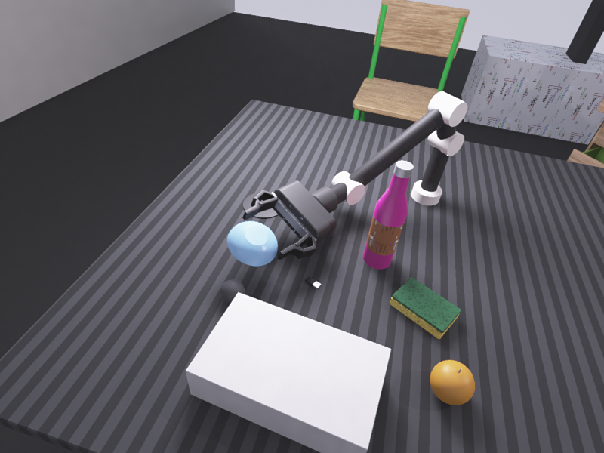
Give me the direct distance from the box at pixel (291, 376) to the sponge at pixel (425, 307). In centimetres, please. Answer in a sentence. The distance from the box at pixel (291, 376) to the sponge at pixel (425, 307) is 29.5 centimeters.
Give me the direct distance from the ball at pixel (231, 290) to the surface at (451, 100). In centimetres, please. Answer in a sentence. The distance from the ball at pixel (231, 290) to the surface at (451, 100) is 58.1 centimeters.
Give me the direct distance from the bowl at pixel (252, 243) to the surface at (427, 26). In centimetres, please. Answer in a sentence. The distance from the bowl at pixel (252, 243) to the surface at (427, 26) is 175.3 centimeters.
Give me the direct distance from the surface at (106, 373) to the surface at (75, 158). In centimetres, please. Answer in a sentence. The distance from the surface at (106, 373) to the surface at (75, 158) is 190.6 centimeters.
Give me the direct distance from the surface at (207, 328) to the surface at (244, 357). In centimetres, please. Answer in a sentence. The distance from the surface at (207, 328) to the surface at (244, 357) is 13.6 centimeters.
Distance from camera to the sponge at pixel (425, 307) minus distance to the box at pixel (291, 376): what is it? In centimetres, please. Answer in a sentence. The distance from the camera to the sponge at pixel (425, 307) minus the distance to the box at pixel (291, 376) comes out to 16.6 centimeters.
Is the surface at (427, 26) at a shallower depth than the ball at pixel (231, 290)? no
